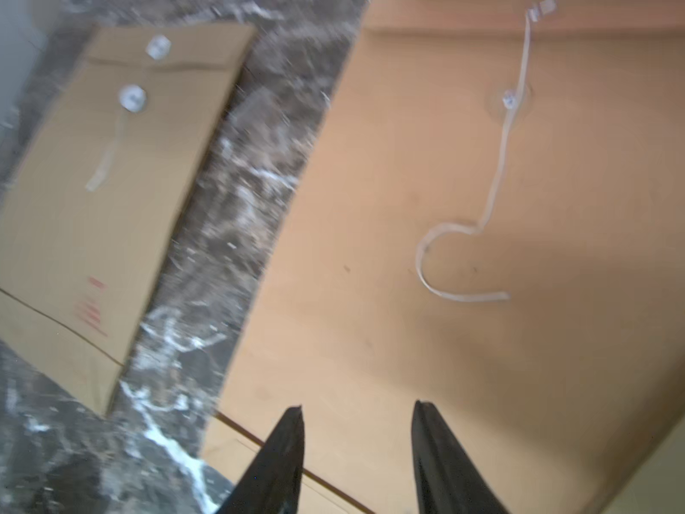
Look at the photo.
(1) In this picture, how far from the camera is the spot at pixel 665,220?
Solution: 0.129 meters
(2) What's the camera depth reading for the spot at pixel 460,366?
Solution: 0.149 meters
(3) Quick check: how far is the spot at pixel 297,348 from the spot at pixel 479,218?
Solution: 0.133 meters
